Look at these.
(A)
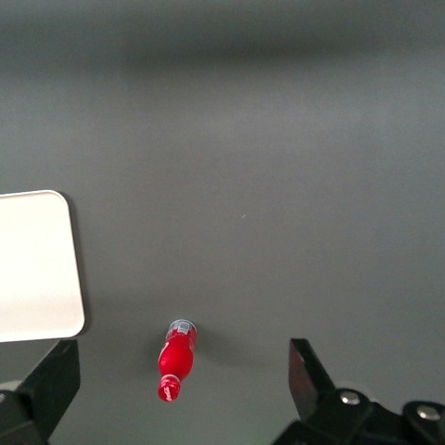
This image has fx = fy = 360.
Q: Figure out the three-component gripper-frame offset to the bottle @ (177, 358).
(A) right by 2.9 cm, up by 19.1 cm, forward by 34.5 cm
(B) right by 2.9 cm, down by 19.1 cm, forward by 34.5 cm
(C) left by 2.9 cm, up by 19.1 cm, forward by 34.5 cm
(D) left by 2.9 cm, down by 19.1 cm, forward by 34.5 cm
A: D
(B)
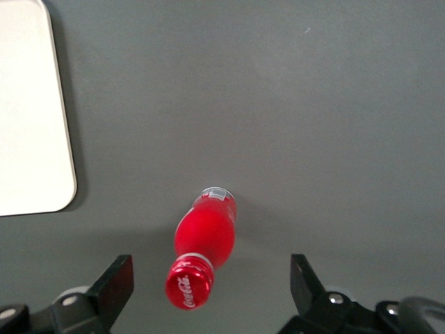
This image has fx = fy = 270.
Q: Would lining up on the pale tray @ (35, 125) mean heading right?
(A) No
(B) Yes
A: A
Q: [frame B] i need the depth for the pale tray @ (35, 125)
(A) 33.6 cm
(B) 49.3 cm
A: A
